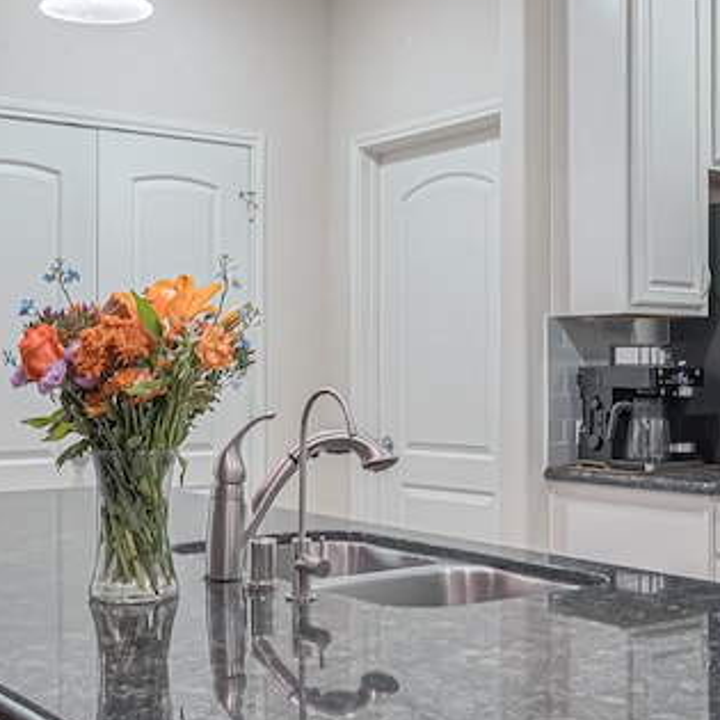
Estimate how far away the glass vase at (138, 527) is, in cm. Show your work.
Endpoints: (134, 450), (134, 604)
Real size ~ 21.1 cm
Size in the image = 604 - 450 = 154 px
Focal length ~ 1270 px
Distance = focal length * real size / size in the image = 1270 * 21.1 / 154 = 174.0 cm
